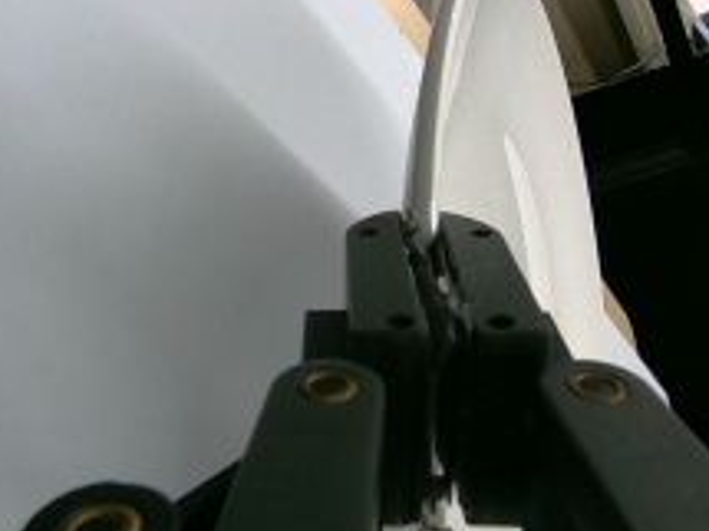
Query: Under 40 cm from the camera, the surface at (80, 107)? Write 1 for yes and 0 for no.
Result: 1
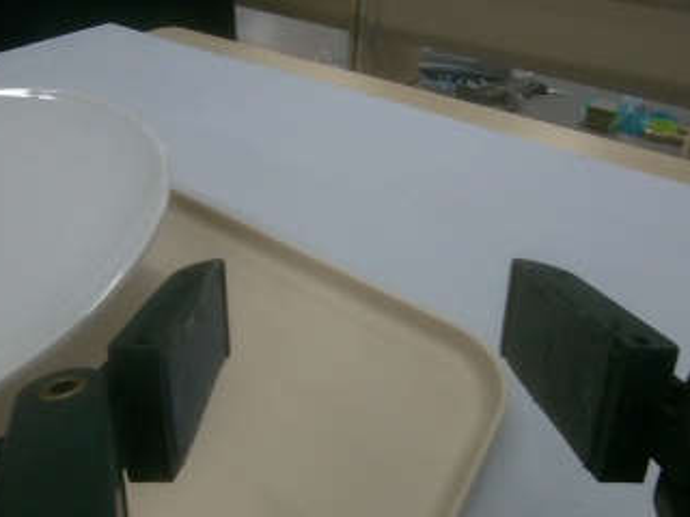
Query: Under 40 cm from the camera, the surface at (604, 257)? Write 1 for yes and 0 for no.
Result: 1
